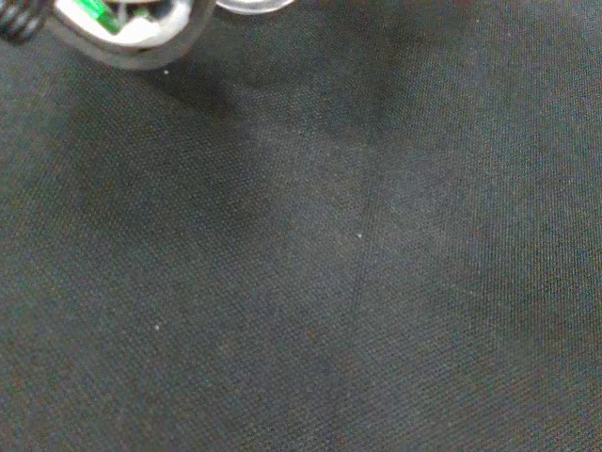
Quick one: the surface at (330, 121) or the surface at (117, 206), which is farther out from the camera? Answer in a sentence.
The farther one is the surface at (330, 121).
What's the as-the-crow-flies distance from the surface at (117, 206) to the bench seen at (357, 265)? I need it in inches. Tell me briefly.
Just about 1.8 in.
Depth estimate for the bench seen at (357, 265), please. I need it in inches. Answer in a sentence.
It's 4.4 in away.
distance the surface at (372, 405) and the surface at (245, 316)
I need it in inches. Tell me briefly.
Roughly 1.1 in in a straight line.
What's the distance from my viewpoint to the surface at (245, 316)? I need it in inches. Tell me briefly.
About 4.0 in from the camera.
